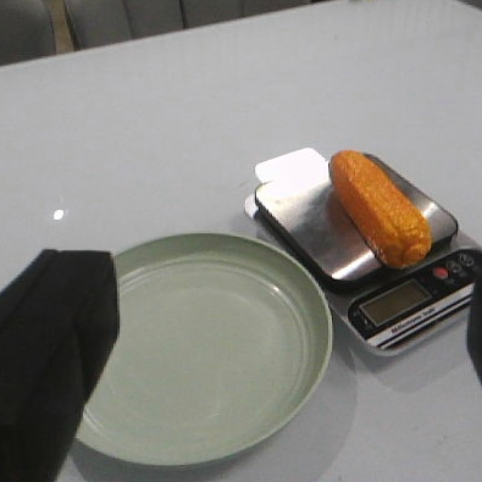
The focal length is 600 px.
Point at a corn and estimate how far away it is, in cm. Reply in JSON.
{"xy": [392, 226], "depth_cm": 43.9}
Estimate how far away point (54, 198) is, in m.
0.57
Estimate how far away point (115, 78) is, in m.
0.79
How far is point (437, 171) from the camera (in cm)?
63.4
